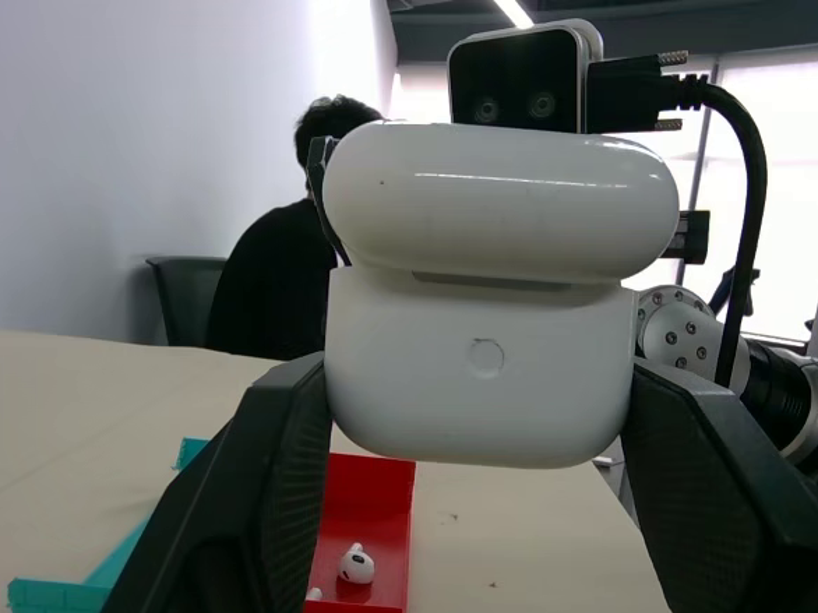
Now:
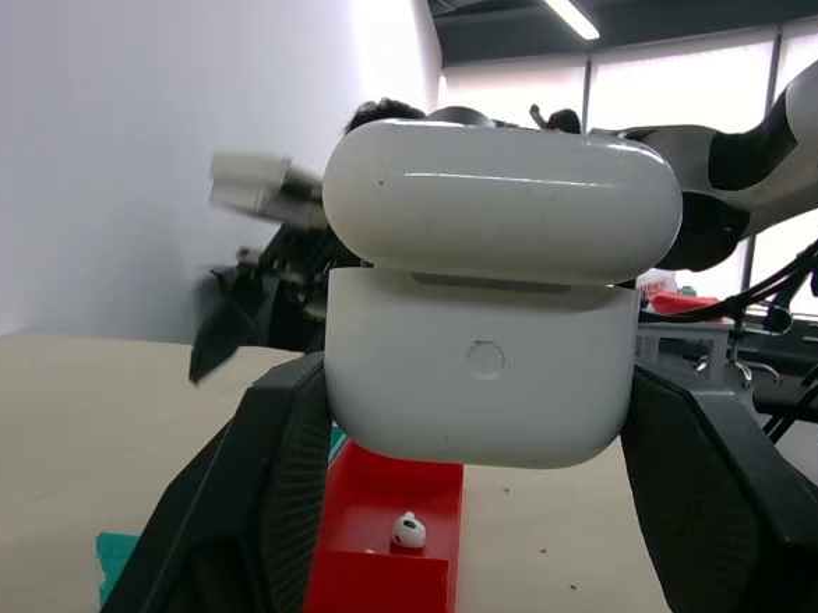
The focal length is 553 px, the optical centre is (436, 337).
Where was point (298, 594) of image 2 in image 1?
on the gripper
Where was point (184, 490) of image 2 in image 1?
on the gripper
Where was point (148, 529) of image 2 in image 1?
on the gripper
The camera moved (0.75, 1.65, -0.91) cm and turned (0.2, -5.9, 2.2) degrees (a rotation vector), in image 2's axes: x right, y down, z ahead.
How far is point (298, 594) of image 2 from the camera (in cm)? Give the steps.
Same point in image 1: it moves with the camera, so can't triangulate
Estimated depth ≈ 7.3 cm
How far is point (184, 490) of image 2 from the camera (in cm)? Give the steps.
Same point in image 1: it moves with the camera, so can't triangulate
Estimated depth ≈ 6.4 cm
